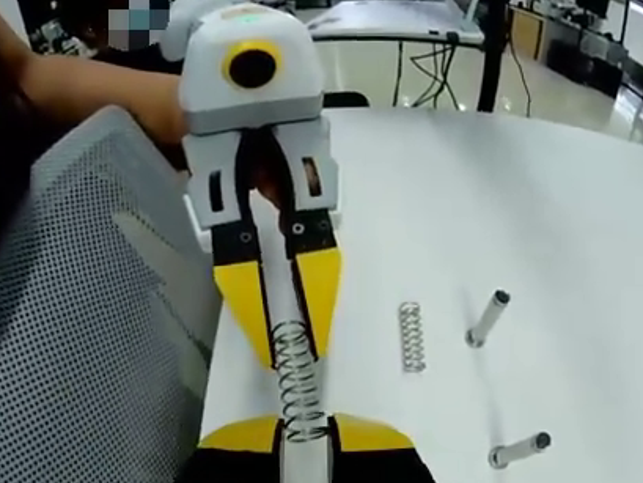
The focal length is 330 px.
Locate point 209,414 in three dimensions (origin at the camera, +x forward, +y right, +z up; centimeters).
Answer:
(20.4, -7.8, -12.2)

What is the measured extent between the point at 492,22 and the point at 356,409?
2.147 ft

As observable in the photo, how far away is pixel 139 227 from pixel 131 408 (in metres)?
0.14

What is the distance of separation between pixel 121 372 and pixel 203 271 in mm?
142

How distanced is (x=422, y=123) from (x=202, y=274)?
0.38m

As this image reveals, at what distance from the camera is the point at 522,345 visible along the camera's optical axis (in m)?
0.22

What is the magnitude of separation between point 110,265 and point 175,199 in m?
0.09

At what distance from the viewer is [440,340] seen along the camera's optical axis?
9.23 inches

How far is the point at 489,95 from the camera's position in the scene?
58.6 cm

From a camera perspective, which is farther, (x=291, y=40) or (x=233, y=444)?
(x=291, y=40)

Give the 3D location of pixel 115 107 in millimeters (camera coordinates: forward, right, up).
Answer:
(209, -156, 109)

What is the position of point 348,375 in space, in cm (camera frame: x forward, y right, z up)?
(22.1, 2.0, -9.3)

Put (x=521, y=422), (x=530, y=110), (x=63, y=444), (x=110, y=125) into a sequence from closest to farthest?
1. (x=63, y=444)
2. (x=521, y=422)
3. (x=110, y=125)
4. (x=530, y=110)

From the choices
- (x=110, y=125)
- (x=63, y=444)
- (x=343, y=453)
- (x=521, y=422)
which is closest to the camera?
(x=343, y=453)

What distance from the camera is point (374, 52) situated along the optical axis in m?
3.15

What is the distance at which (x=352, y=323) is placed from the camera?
251 mm

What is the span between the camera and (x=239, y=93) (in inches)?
5.83

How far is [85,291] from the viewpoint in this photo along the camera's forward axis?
17.9 cm

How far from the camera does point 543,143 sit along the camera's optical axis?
0.44 meters

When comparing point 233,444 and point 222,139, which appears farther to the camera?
point 222,139

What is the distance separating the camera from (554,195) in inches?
13.88

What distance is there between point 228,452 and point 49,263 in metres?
0.17
